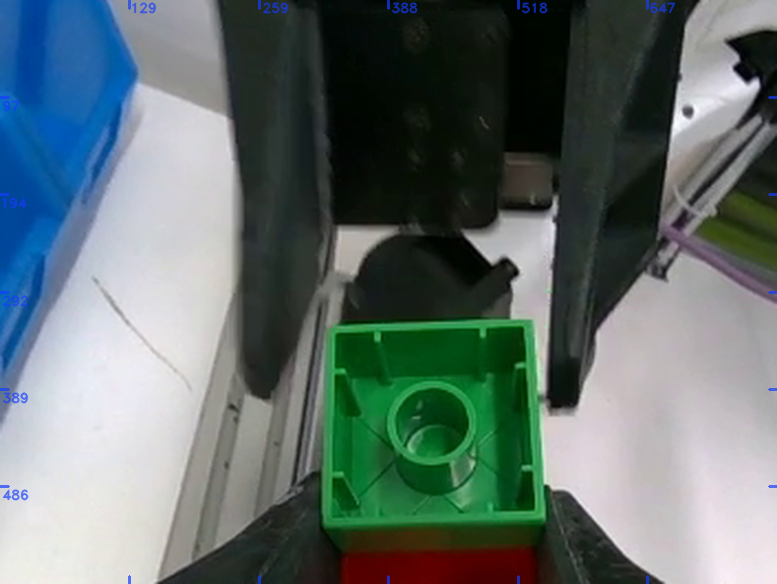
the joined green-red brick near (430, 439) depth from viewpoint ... 13.9 centimetres.
